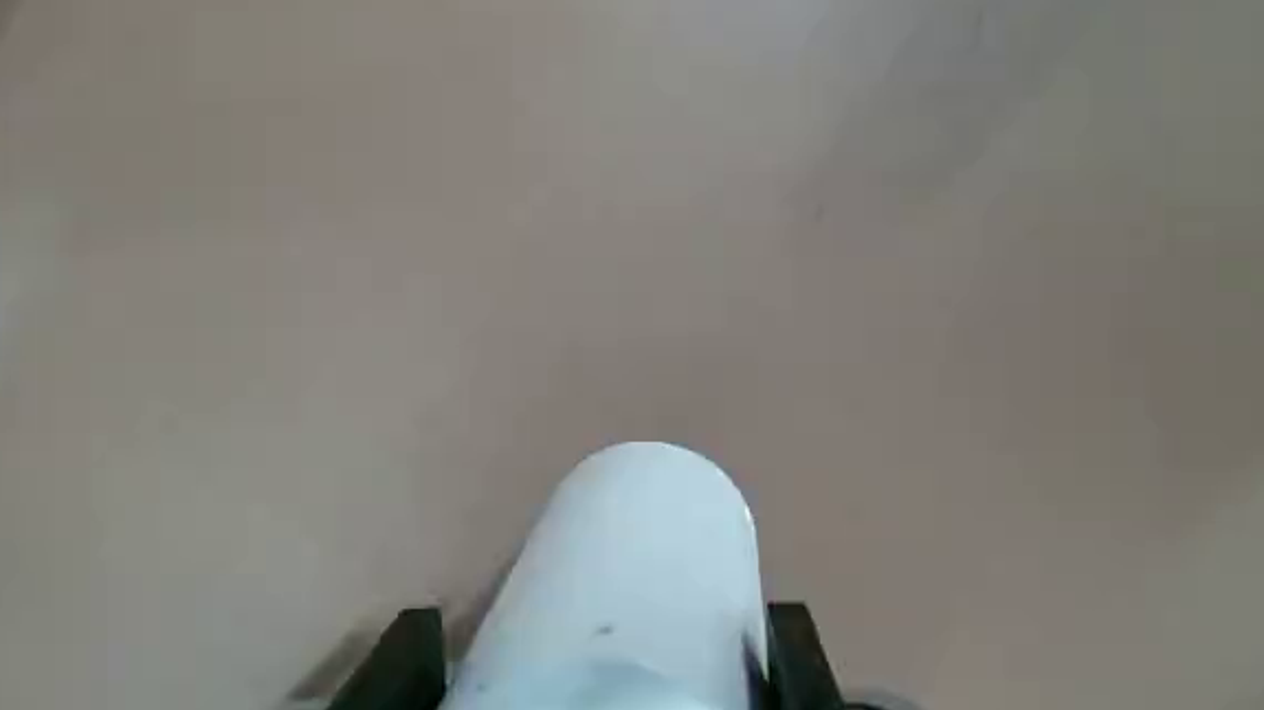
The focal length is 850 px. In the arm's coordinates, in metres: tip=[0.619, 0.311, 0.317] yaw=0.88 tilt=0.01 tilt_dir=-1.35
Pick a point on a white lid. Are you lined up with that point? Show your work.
White lid: pixel (621, 636)
Spot straight below the gripper: (609, 629)
Offset right in the image ≈ 0.004 m
Offset up in the image ≈ 0.016 m
Image right, in the arm's axes = (cos(yaw), sin(yaw)) = (cos(0.88), sin(0.88)) = (0.637, 0.771)
Image up, in the arm's axes = (-sin(yaw), cos(yaw)) = (-0.771, 0.637)
Move = offset right × image right + offset up × image up = 0.004 × (0.637, 0.771) + 0.016 × (-0.771, 0.637) = (-0.010, 0.013) m
Target = tip + move = (0.619, 0.311) + (-0.010, 0.013) = (0.609, 0.324) m
Length of the move = √((-0.010)² + 0.013²) = 0.016 m
Lined up (within 0.02 m)? 0.016 < 0.02, so yes
